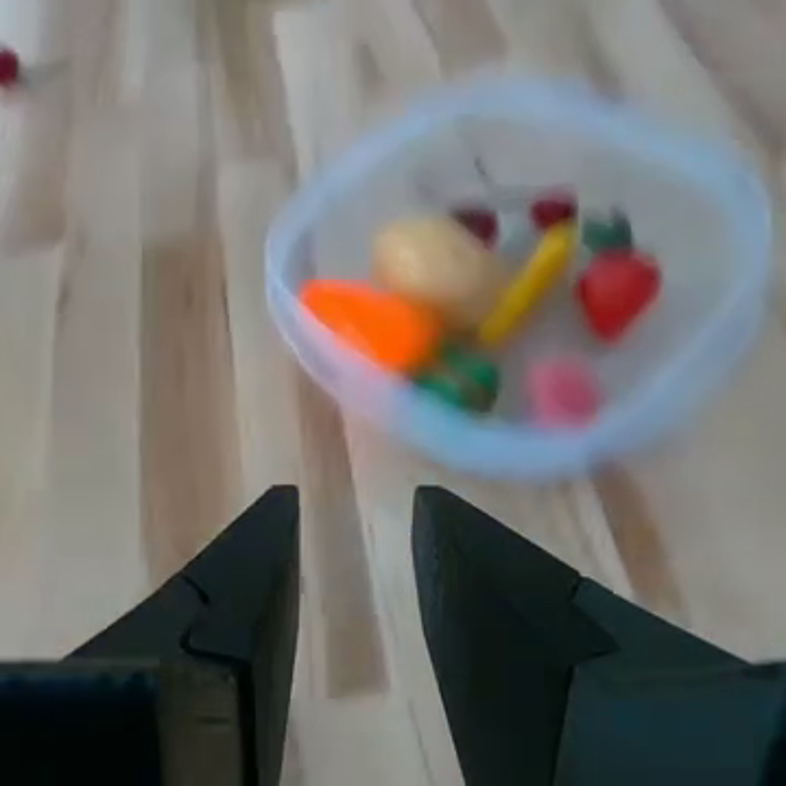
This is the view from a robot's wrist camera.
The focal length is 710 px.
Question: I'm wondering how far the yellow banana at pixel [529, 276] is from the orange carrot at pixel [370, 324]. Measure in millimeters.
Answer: ~75 millimeters.

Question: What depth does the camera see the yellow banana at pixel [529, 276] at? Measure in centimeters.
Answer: ~29.9 centimeters.

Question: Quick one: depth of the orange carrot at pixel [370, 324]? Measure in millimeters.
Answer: ~281 millimeters.

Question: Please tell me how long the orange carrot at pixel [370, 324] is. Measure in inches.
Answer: ~2.4 inches.

